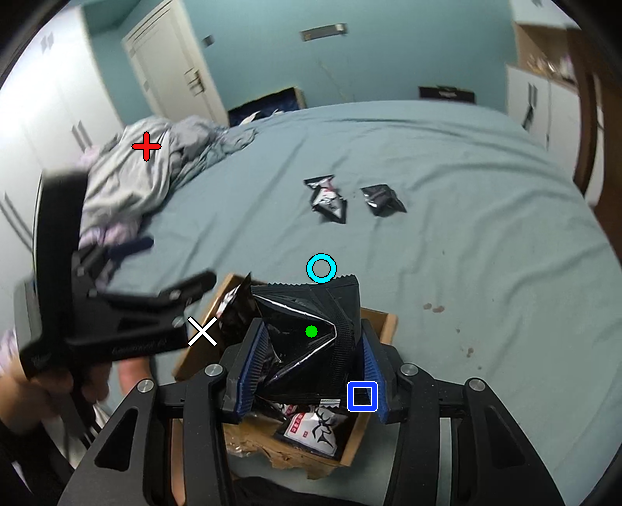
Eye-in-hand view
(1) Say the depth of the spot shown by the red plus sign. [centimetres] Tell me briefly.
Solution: Around 61.6 centimeters.
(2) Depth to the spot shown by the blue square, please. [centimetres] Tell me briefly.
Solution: About 10.2 centimeters from the camera.
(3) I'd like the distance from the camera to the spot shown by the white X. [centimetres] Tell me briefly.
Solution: Looks like 22.3 centimeters.
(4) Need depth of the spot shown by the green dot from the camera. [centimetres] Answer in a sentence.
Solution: I'd say 10.6 centimeters.
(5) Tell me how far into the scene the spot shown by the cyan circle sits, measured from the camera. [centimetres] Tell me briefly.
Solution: 32.7 centimeters or so.
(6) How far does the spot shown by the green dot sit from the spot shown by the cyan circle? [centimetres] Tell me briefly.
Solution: Close to 22.2 centimeters.
